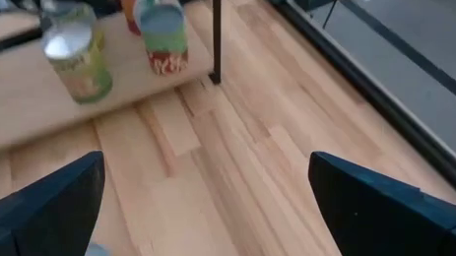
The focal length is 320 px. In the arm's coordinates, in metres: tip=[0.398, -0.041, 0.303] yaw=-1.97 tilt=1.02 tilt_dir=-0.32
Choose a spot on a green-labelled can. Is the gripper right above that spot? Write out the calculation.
Green-labelled can: at (162, 32)
Going straight down, the gripper lands: below the picture
Error right in the picture ≈ -0.058 m
Error up in the picture ≈ 0.286 m
Picture right, in the arm's axes = (cos(yaw), sin(yaw)) = (cos(-1.97), sin(-1.97)) = (-0.389, -0.921)
Picture up, in the arm's axes = (-sin(yaw), cos(yaw)) = (0.921, -0.389)
Move = error right × picture right + error up × picture up = -0.058 × (-0.389, -0.921) + 0.286 × (0.921, -0.389) = (0.286, -0.058) m
New position = tip + move = (0.398, -0.041) + (0.286, -0.058) = (0.684, -0.099) m
Length of the move = √(0.286² + (-0.058)²) = 0.292 m
Lined up (within 0.02 m)? 0.292 ≥ 0.02, so no
